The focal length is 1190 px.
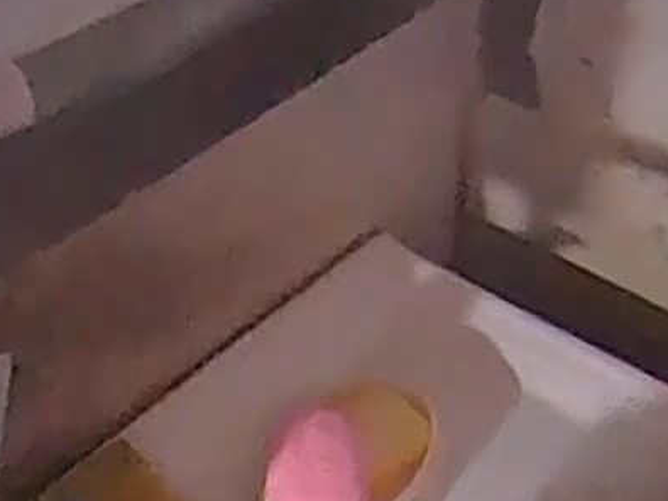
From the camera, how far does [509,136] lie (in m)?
0.789

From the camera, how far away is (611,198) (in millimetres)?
757

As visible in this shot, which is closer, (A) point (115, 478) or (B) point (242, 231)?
(A) point (115, 478)

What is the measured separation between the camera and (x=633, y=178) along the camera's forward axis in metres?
0.736

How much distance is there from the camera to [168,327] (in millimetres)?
683

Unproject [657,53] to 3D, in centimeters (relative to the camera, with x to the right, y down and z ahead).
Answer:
(18.1, -11.0, 66.1)

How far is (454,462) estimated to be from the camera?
0.723 metres

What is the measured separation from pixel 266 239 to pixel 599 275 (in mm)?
241

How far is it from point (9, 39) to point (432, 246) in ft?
1.259

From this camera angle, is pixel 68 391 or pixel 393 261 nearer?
pixel 68 391

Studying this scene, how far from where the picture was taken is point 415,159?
74.3 cm

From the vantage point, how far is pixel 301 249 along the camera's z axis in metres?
0.736

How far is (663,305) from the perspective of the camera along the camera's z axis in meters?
0.776

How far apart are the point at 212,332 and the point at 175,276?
0.045 meters

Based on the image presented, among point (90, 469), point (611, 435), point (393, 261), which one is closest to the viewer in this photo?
point (90, 469)

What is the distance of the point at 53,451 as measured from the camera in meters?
0.621

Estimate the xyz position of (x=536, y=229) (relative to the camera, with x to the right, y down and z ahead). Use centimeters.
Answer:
(14.3, -1.5, 83.2)

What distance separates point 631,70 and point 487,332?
0.181 m

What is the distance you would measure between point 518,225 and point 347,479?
279 millimetres

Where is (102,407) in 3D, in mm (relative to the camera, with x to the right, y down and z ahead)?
(-125, 85, 649)

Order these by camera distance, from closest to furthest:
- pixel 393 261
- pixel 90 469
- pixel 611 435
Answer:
1. pixel 90 469
2. pixel 611 435
3. pixel 393 261

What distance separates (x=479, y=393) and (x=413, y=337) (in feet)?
0.232

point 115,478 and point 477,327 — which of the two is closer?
point 115,478
